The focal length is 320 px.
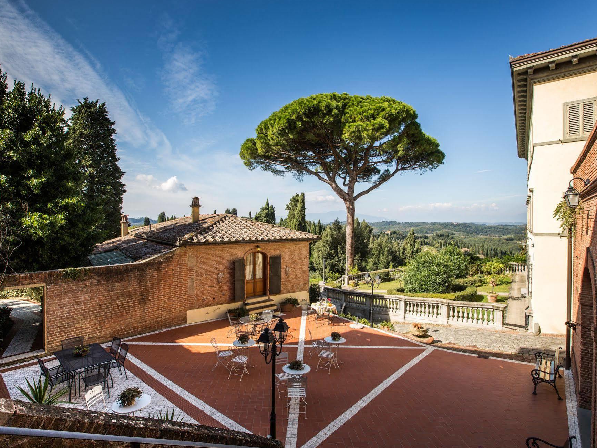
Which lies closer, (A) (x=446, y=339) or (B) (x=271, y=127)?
(A) (x=446, y=339)

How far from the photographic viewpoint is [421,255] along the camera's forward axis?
19163mm

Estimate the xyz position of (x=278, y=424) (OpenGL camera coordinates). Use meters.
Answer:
(-0.40, -4.12, -6.67)

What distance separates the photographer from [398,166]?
69.5 ft

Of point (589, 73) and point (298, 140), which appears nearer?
point (589, 73)

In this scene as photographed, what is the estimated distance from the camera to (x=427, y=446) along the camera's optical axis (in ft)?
19.2

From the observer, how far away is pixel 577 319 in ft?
23.2

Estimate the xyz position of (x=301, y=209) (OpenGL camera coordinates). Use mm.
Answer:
(359, 1613, -35749)

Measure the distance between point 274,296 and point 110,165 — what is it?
15.4m

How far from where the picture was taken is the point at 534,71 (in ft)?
40.1

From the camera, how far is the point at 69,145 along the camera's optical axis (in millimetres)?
11412

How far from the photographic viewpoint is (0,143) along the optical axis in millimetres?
9650

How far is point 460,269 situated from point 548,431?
13.9 metres

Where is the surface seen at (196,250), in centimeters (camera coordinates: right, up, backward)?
(-416, -106, -1334)

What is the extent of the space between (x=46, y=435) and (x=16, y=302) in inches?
792

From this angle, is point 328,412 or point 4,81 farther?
point 4,81

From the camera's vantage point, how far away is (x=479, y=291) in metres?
19.9

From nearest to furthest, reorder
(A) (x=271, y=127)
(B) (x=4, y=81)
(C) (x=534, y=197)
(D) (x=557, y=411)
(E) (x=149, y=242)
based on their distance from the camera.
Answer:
(D) (x=557, y=411), (B) (x=4, y=81), (C) (x=534, y=197), (E) (x=149, y=242), (A) (x=271, y=127)

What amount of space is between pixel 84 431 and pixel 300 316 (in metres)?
13.0

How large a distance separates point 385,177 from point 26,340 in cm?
1957

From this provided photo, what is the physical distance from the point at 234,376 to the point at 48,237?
7.14 m

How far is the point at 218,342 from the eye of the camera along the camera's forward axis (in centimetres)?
1141

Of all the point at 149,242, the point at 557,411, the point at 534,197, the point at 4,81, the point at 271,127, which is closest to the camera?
the point at 557,411
